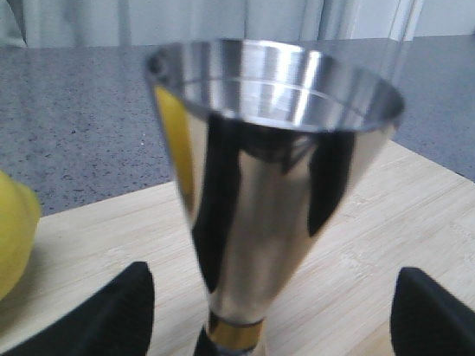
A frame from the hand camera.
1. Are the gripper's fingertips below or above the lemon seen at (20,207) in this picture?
below
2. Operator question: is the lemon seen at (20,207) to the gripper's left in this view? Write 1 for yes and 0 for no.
1
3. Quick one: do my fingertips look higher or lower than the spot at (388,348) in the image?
higher
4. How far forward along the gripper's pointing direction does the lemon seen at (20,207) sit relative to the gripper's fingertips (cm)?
3.2 cm
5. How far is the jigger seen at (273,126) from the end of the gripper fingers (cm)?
7.0 cm
